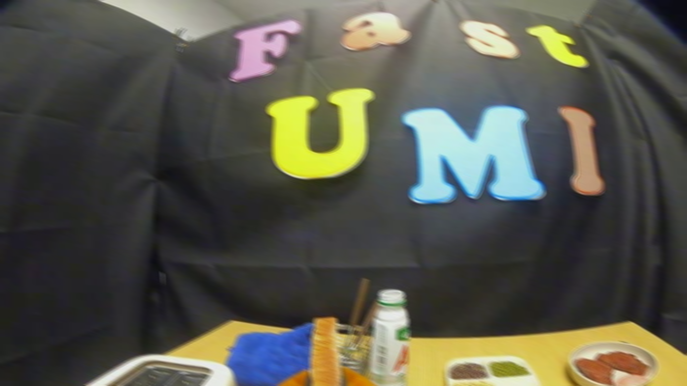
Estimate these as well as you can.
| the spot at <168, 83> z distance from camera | 1.010 m |
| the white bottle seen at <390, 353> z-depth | 0.375 m |
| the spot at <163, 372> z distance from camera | 0.201 m |
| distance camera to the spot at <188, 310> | 0.863 m |
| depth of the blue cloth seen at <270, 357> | 0.423 m |
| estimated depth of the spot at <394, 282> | 0.729 m |
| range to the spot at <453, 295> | 0.690 m |
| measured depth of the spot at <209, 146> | 0.935 m |
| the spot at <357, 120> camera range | 0.832 m |
